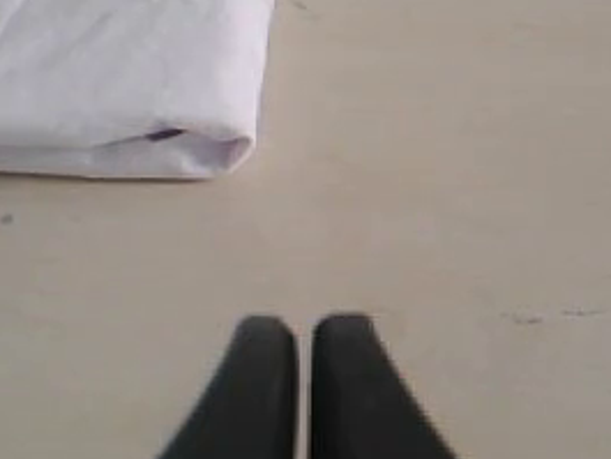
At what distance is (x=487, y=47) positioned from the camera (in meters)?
0.45

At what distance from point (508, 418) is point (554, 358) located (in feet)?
0.08

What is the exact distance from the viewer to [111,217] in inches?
15.32

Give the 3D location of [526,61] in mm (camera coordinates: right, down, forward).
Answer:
(88, -66, 443)

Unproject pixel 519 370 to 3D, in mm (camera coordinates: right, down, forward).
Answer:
(62, 40, 337)

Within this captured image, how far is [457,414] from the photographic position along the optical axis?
327 millimetres

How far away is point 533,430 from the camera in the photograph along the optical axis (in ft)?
1.06

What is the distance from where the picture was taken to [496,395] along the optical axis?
331 mm

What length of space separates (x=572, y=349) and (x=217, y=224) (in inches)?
4.80

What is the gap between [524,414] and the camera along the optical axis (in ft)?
1.07

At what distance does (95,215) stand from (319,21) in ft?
0.45

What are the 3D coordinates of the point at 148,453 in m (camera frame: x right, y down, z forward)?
(-0.043, 0.061, 0.323)

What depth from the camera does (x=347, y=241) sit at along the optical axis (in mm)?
376

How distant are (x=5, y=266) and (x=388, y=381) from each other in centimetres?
29.3

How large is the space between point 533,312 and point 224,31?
15.2 centimetres

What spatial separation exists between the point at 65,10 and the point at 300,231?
132 millimetres

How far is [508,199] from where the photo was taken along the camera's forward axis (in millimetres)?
387

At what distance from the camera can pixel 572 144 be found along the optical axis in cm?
40.6
